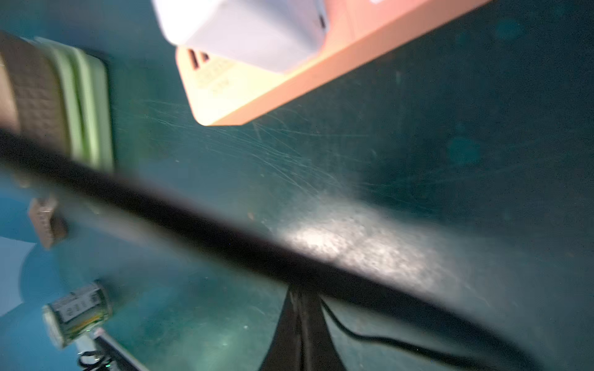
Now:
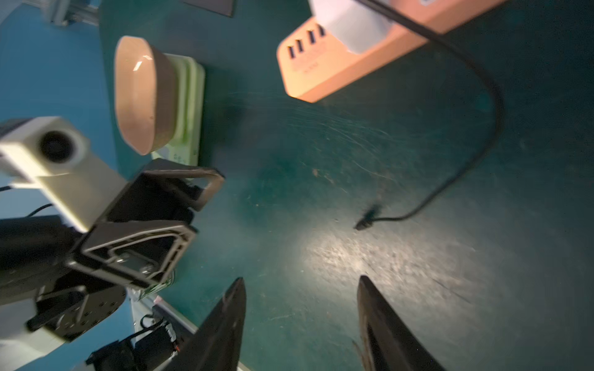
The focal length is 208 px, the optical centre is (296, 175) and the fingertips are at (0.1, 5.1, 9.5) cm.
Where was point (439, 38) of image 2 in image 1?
[402, 51]
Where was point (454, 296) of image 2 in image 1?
out of view
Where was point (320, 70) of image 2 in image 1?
[232, 93]
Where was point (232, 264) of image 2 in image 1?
[170, 306]
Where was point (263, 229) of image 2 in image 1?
[198, 273]
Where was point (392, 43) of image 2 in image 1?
[330, 59]
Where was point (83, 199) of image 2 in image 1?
out of view
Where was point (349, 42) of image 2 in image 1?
[257, 61]
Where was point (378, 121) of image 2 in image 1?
[322, 160]
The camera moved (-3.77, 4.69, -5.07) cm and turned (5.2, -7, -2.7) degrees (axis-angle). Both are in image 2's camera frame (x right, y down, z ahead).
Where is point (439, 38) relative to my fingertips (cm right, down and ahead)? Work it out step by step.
Same point in image 1: (402, 51)
Lens distortion: small, but non-square pixels can throw off triangulation
Depth ~ 13.5 cm
Right of the camera ~ 9.3 cm
Down from the camera ~ -8.2 cm
Offset = (right, down, depth) - fingertips = (9.3, -8.2, 13.5) - (0.1, 5.1, 9.5) = (9.2, -13.3, 4.0) cm
Between the fingers? no
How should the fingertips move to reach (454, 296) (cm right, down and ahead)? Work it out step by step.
Same point in image 1: out of view, so can't triangulate
Depth ~ 15.8 cm
Right of the camera ~ 12.0 cm
Down from the camera ~ 8.6 cm
Offset = (right, down, depth) - fingertips = (12.0, 8.6, 15.8) - (0.1, 5.1, 9.5) = (11.9, 3.5, 6.3) cm
Between the fingers? no
